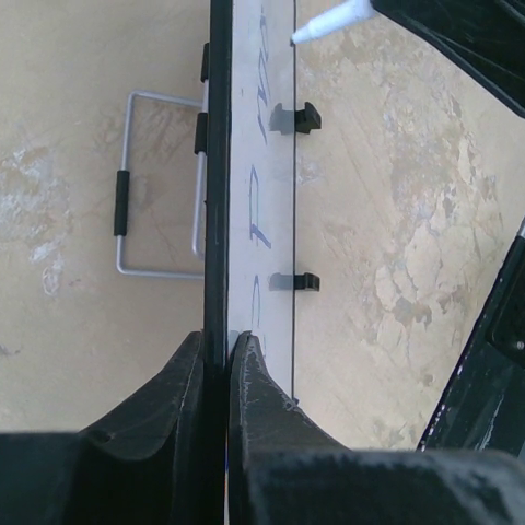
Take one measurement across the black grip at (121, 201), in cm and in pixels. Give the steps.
Actual size ≈ 5.3 cm
Edge pixels: (119, 236), (123, 171)
Size in the image = √((123 − 119)² + (236 − 171)²) = 65 px
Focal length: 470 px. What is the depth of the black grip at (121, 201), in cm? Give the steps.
Distance = focal length × actual size ÷ size in the image = 470 × 5.3 ÷ 65 = 38.3 cm
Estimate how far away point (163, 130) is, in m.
0.40
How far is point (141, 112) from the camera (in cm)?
39.4
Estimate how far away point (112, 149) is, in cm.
38.3
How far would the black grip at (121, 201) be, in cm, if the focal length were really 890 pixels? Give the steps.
Distance = focal length × actual size ÷ size in the image = 890 × 5.3 ÷ 65 = 72.6 cm
